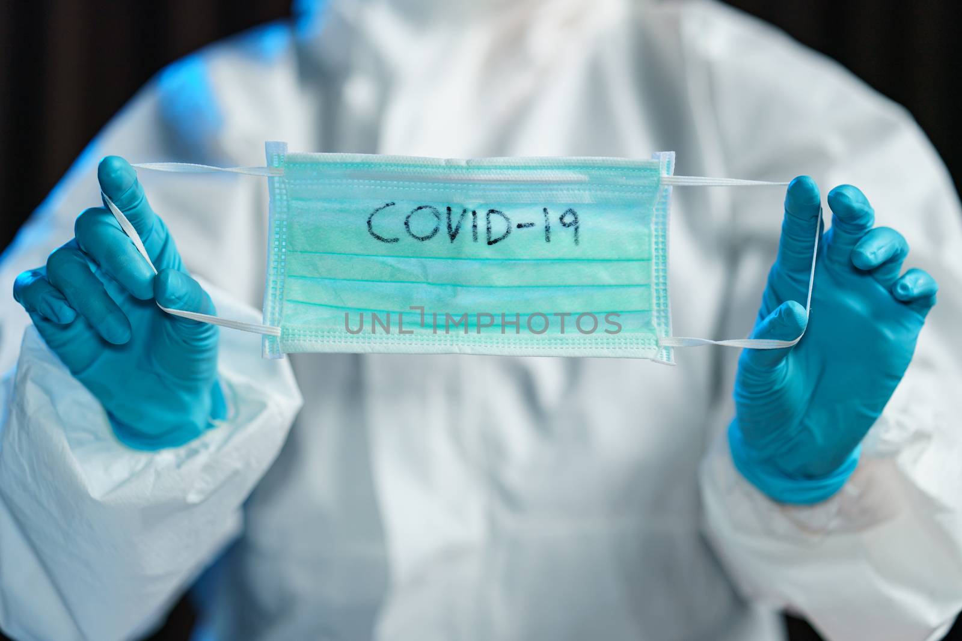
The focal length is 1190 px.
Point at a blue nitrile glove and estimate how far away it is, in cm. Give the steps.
Location: (832, 352)
Edge pixels: (786, 501), (864, 196)
Size in the image = sqrt((864 - 786)^2 + (501 - 196)^2) = 315 px
Real size ≈ 14.4 cm
Depth = focal length * real size / size in the image = 1190 * 14.4 / 315 = 54.4 cm
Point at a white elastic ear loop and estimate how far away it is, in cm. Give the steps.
Location: (181, 312)
Edge pixels: (100, 194), (279, 334)
Size in the image = sqrt((279 - 100)^2 + (334 - 194)^2) = 227 px
Real size ≈ 9.9 cm
Depth = focal length * real size / size in the image = 1190 * 9.9 / 227 = 51.9 cm
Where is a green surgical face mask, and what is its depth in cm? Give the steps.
Location: (469, 258)
Edge pixels: (132, 238), (796, 339)
Size in the image = sqrt((796 - 132)^2 + (339 - 238)^2) = 672 px
Real size ≈ 29.9 cm
Depth = focal length * real size / size in the image = 1190 * 29.9 / 672 = 52.9 cm
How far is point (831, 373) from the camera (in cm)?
55.4
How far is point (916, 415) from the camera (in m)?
0.584
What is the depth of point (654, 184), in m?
0.531
